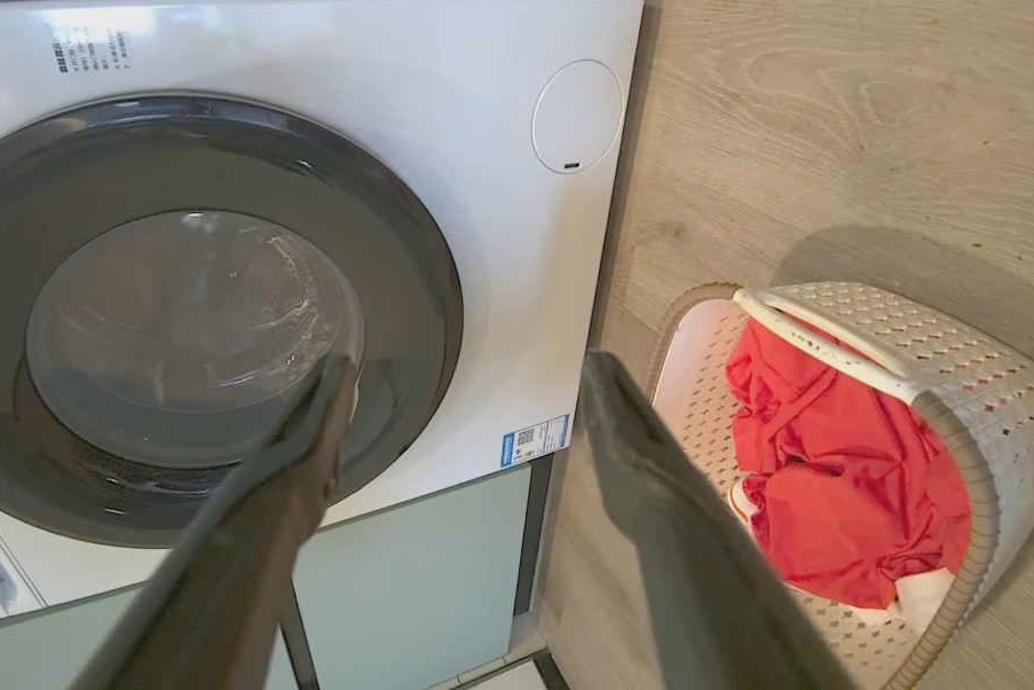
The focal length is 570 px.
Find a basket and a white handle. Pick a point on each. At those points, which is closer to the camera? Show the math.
Basket: pixel (975, 387), depth ≈ 29.0 cm
White handle: pixel (762, 302), depth ≈ 34.8 cm
Depths: 29.0 < 34.8
Closer: basket
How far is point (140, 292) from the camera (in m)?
0.521
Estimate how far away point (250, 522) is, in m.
0.077
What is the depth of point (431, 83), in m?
0.514
